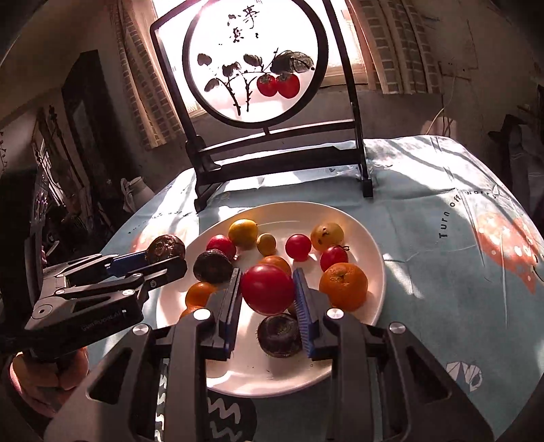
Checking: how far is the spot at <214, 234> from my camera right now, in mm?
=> 308 mm
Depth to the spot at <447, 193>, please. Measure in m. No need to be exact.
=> 0.24 m
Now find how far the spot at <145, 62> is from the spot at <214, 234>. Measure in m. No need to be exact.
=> 1.16 m
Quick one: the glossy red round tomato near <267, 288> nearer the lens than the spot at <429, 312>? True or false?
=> true
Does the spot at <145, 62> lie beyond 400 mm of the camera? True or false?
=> true
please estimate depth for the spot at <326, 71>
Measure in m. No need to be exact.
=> 0.72 m
